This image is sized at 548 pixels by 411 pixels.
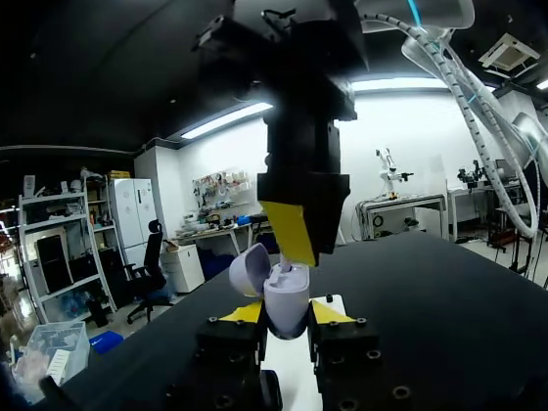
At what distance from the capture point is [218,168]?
11.822ft

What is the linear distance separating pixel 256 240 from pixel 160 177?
214.1cm

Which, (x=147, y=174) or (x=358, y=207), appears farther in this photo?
(x=147, y=174)

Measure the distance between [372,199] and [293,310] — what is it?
280.7 centimetres

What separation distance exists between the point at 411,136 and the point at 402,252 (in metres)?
2.989

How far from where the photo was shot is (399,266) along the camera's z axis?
361 mm

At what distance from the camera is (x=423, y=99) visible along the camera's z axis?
2.423 m

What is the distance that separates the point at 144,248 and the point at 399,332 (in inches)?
137.08

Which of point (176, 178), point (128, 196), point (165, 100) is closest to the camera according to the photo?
point (128, 196)

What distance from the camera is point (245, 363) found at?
6.0 centimetres

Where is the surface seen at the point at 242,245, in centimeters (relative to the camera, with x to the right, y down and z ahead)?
(-48.9, 59.7, 308.6)

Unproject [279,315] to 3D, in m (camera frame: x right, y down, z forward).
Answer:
(0.002, 0.058, 0.098)

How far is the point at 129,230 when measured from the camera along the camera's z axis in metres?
2.609

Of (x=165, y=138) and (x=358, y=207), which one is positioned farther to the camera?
(x=165, y=138)

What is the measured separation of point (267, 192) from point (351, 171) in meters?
3.013

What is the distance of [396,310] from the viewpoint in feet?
0.729

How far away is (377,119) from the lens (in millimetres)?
2693

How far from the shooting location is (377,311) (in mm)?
237

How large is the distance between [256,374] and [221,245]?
3.393 metres

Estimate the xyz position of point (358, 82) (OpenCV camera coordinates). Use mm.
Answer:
(1191, -1851, 2476)

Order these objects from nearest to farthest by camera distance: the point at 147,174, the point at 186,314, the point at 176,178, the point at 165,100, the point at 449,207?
the point at 186,314, the point at 449,207, the point at 165,100, the point at 147,174, the point at 176,178

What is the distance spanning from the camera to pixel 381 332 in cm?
19.0
